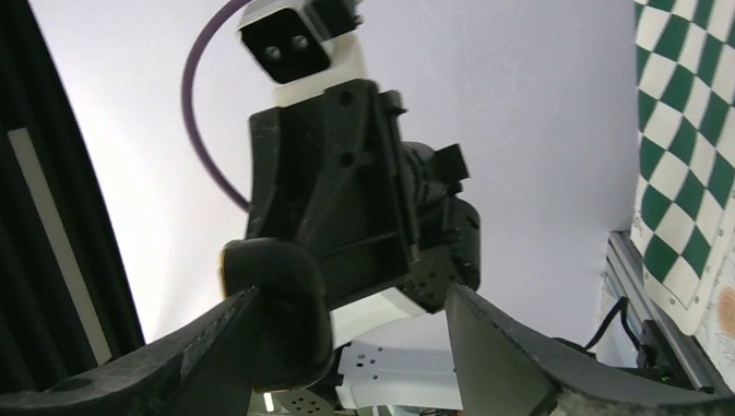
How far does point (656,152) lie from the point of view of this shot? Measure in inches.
roughly 19.1 in

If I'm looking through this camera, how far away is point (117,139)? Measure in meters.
roughly 0.852 m

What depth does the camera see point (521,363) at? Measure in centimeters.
roughly 8.3 cm

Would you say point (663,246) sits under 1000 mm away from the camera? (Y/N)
Y

